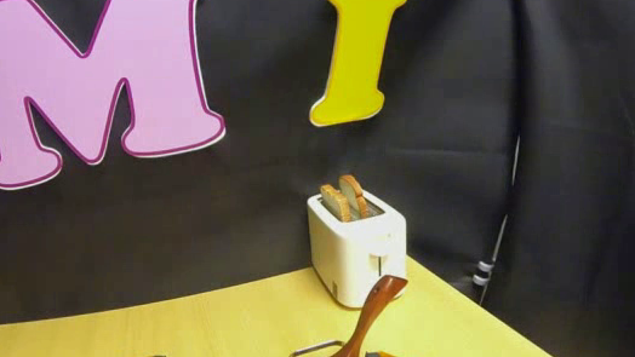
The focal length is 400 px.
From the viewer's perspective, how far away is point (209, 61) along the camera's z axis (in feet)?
1.676

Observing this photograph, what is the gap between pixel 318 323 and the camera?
60.0 cm

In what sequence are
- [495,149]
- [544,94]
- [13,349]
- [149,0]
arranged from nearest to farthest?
[149,0]
[13,349]
[544,94]
[495,149]

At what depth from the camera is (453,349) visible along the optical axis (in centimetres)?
50.0

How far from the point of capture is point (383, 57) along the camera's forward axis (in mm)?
658

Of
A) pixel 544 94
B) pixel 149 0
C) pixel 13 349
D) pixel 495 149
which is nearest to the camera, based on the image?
pixel 149 0

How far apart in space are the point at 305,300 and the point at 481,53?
62.9 centimetres

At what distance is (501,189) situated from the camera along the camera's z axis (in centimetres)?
80.1

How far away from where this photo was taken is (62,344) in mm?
517

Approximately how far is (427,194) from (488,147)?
175 mm

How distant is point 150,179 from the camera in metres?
0.547

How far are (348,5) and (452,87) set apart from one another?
0.276 meters

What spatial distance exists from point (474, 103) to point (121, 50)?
0.635 metres

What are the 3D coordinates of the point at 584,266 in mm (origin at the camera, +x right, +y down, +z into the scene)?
(545, 185, 632)

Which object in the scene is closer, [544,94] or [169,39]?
[169,39]

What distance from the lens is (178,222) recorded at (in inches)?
23.86

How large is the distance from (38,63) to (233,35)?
0.272 meters

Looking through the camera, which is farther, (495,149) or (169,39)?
(495,149)

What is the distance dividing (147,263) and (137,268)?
2.1 centimetres

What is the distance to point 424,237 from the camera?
83.7 centimetres

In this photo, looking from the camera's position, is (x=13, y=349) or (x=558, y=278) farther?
(x=558, y=278)

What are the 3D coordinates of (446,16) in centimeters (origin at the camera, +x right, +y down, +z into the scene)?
(25.7, -34.7, 66.2)

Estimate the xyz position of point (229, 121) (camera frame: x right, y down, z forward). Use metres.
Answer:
(-0.129, -0.098, 0.572)
